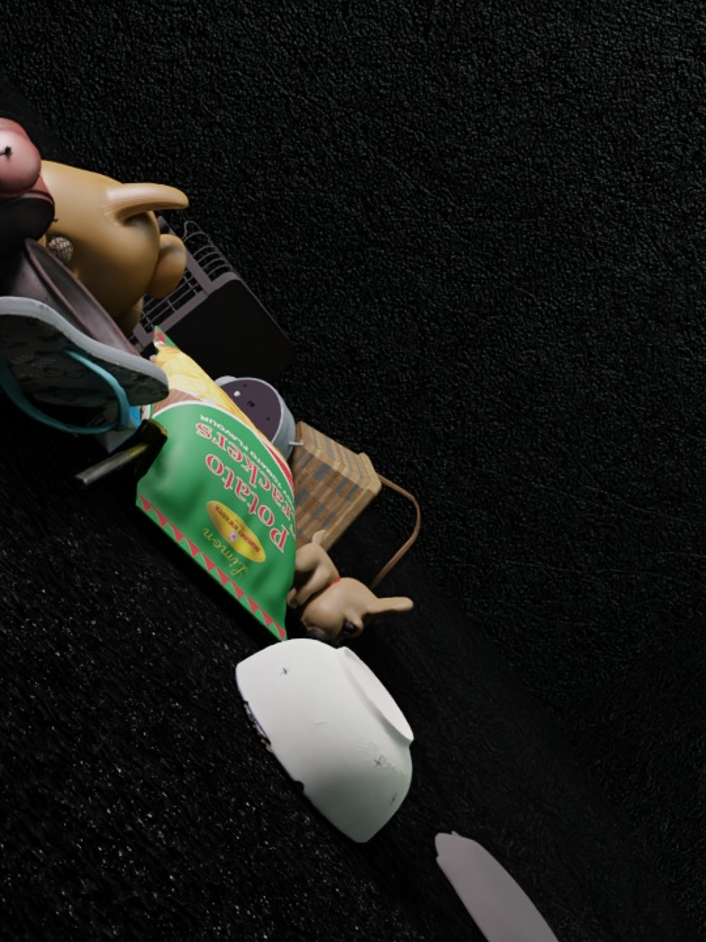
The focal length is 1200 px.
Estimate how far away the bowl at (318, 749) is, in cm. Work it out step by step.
Opposite edges: (259, 651), (389, 821)
True span: about 15.3 cm
Apparent span = sqrt((389 - 259)^2 + (821 - 651)^2) = 214 px
Distance from the camera = focal length * true span / apparent span = 1200 * 15.3 / 214 = 85.8 cm
